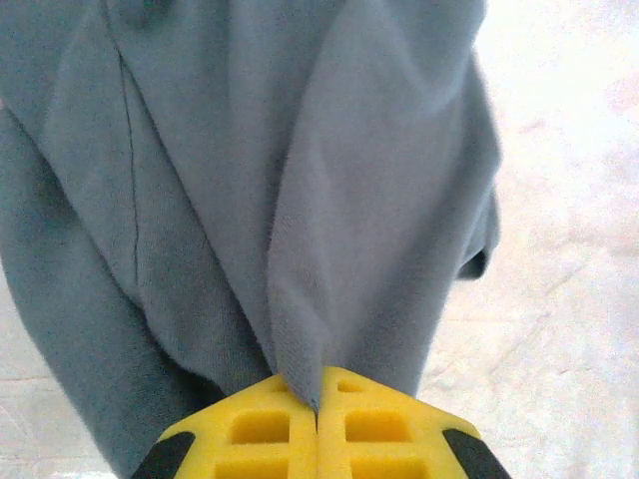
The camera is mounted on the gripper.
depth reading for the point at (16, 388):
17.5 centimeters
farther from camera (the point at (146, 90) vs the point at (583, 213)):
The point at (583, 213)
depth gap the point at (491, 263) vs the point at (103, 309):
14.7 centimeters
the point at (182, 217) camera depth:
17.3 centimeters
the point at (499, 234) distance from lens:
31.8 centimeters
